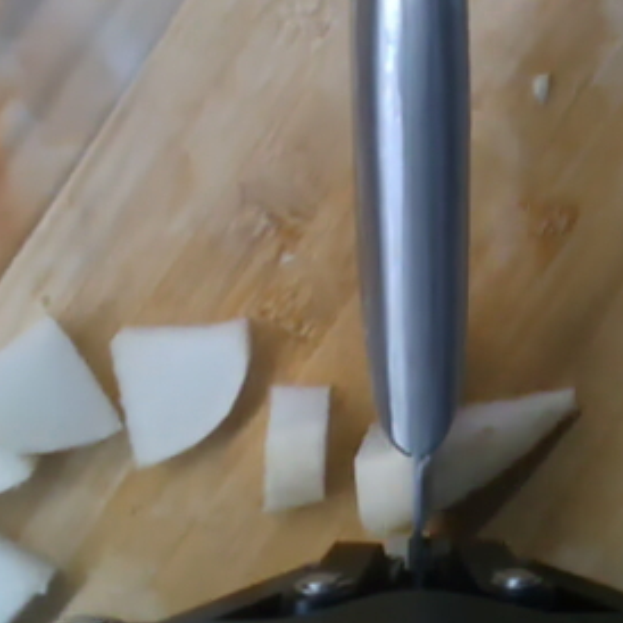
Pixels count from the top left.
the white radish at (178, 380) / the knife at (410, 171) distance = 144 mm
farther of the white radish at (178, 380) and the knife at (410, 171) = the white radish
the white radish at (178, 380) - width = 31 mm
